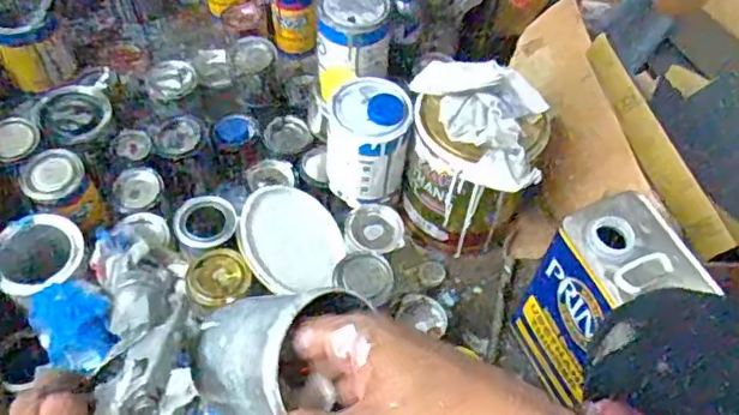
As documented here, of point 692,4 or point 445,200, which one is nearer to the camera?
point 445,200

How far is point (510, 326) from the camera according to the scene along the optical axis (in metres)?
0.880

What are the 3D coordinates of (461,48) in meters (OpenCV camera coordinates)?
(0.141, -0.244, 1.033)

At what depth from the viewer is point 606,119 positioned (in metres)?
0.843

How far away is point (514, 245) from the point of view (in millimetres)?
951

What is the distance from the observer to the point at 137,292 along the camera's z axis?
412 mm

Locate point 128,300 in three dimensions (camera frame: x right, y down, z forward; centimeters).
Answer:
(-14.7, 5.7, 41.1)

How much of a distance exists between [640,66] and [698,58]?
8.4 cm

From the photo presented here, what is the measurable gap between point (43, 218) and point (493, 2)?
0.671 m

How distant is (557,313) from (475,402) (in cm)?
50.9

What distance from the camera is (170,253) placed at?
0.820 metres

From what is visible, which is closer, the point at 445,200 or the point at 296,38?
the point at 445,200

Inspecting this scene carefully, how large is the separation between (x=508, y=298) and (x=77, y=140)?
608 mm

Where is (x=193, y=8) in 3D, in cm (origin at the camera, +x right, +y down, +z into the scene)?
(-30.0, -33.9, 114.7)

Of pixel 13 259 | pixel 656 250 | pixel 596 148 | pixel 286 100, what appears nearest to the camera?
pixel 656 250

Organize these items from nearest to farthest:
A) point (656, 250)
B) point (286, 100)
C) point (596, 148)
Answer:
point (656, 250) < point (596, 148) < point (286, 100)

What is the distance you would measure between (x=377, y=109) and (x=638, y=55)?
459 millimetres

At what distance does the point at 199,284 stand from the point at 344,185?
231mm

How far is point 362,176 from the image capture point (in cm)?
85.5

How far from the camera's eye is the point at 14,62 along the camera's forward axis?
3.221ft

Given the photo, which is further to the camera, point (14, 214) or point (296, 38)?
point (296, 38)

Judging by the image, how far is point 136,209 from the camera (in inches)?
34.48

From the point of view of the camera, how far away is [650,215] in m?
0.694
